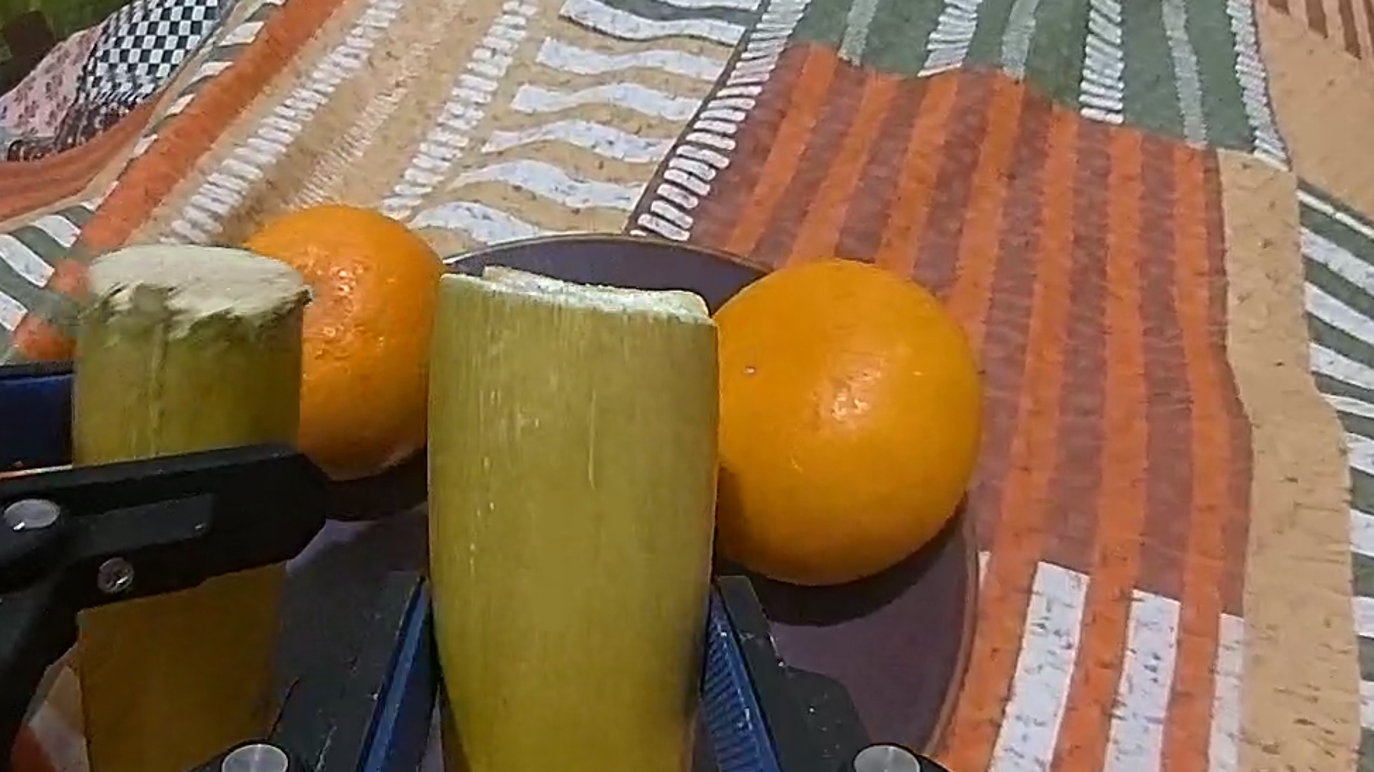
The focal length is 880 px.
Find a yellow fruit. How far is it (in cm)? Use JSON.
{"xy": [848, 383], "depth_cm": 14.7}
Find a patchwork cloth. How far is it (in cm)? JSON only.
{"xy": [1060, 58], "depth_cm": 26.7}
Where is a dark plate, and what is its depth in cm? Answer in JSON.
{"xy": [895, 631], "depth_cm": 15.6}
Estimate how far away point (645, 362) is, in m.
0.097
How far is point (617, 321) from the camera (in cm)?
9.5
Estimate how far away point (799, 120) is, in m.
0.274
